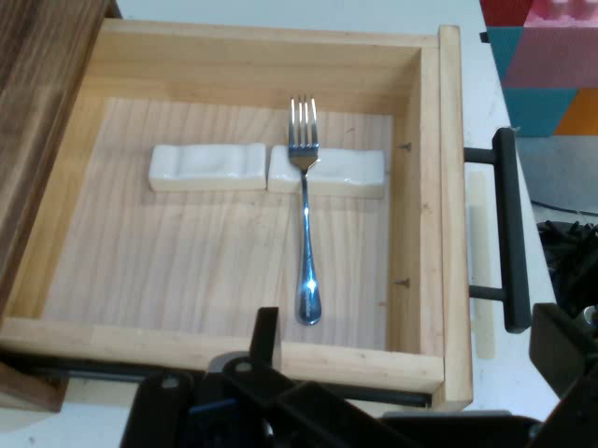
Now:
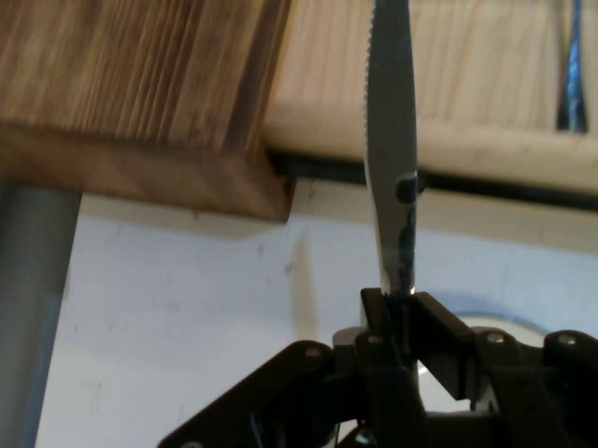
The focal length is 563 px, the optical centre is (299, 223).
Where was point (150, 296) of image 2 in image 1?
out of view
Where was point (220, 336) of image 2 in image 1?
out of view
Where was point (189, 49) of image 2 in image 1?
out of view
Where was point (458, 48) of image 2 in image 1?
[215, 244]
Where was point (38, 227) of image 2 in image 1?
out of view
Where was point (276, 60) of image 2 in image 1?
[10, 283]
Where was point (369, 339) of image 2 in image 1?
on the gripper
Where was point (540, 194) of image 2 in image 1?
hidden
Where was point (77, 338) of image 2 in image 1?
out of view
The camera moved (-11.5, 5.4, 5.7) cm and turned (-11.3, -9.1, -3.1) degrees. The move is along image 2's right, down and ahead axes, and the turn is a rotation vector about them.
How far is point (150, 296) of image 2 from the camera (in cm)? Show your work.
In image 1: out of view, so can't triangulate
Depth by eye ≈ 44.4 cm
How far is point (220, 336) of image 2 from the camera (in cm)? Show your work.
In image 1: out of view, so can't triangulate
Depth by eye ≈ 42.5 cm
